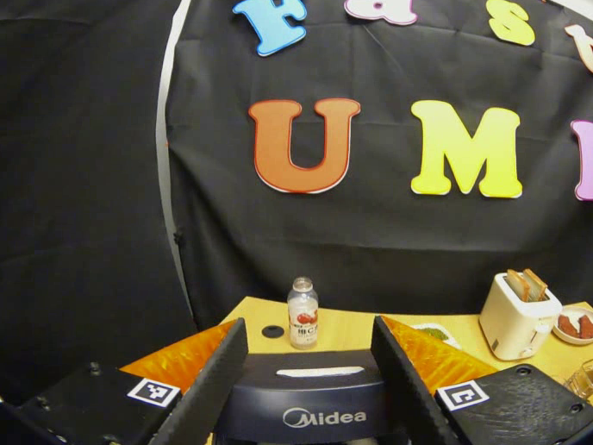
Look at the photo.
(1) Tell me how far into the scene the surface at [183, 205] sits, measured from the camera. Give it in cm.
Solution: 86.6 cm.
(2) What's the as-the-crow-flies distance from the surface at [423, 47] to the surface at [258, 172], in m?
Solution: 0.675 m.
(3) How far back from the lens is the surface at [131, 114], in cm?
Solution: 67.2 cm.
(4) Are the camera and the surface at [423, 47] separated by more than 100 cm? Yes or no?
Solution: No.
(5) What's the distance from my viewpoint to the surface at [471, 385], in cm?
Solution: 6.1 cm.
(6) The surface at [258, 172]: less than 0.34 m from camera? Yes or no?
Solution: No.
